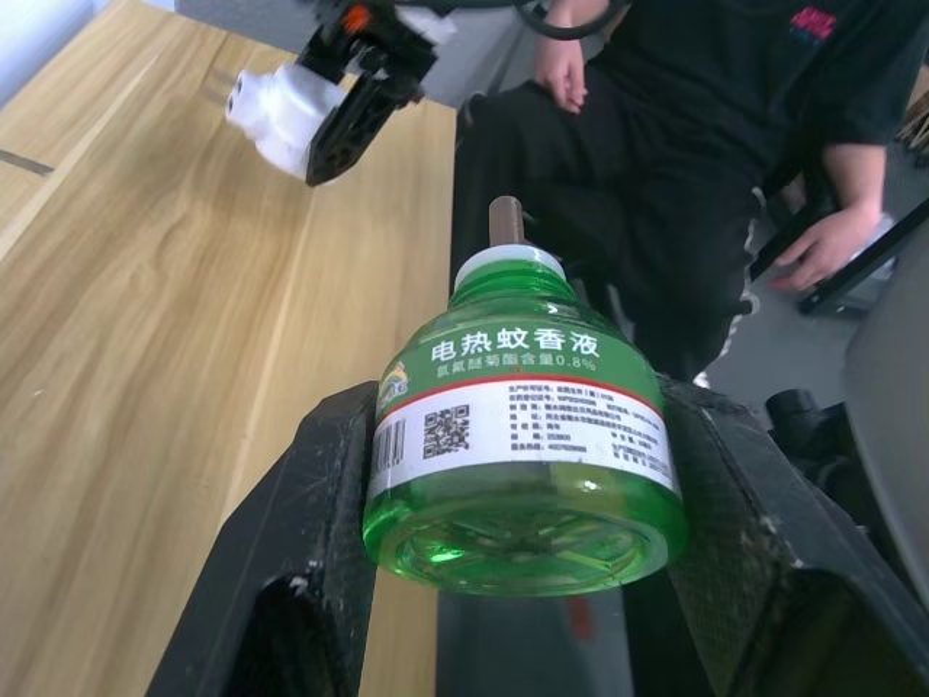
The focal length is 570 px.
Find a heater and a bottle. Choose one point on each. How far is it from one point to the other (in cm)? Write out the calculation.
Heater: pixel (275, 111), depth ~ 29.6 cm
Bottle: pixel (523, 437), depth ~ 6.3 cm
Gap across the image ~ 17.0 cm
Depth gap = 29.6 - 6.3 = 23.3 cm
Distance = sqrt(gap across the image**2 + depth gap**2) = sqrt(17.0**2 + 23.3**2) = 28.8 cm
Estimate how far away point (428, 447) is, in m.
0.066
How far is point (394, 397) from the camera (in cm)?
7.6
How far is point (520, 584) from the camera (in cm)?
8.5
